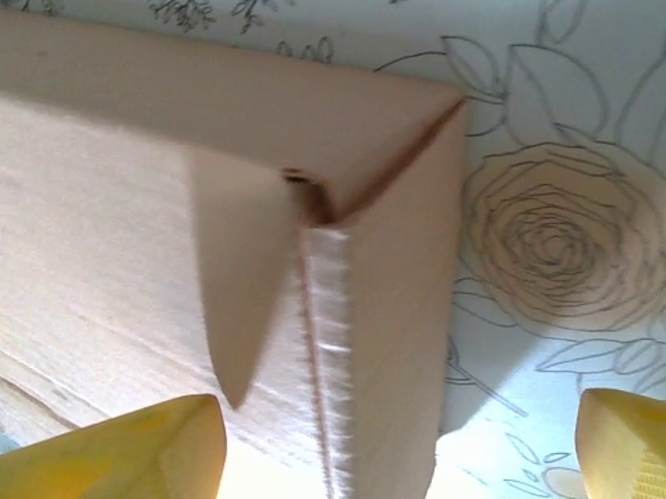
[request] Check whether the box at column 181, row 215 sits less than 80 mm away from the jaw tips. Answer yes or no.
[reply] Yes
